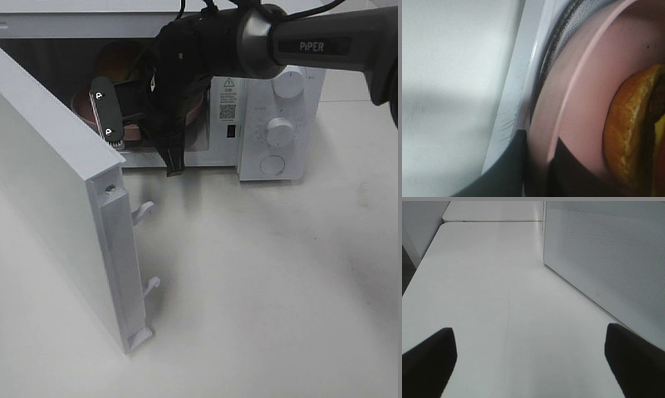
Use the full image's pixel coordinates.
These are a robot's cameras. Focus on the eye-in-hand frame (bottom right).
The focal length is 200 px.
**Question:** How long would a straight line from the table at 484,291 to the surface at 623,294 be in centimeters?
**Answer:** 29.6 cm.

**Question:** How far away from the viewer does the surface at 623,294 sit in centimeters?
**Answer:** 36.5 cm.

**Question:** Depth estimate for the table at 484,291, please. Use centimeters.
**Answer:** 47.4 cm.

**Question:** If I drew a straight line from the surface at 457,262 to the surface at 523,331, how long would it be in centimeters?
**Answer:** 28.4 cm.

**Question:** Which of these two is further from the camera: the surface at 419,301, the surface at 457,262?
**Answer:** The surface at 457,262.

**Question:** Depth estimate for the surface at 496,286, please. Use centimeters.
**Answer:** 48.5 cm.

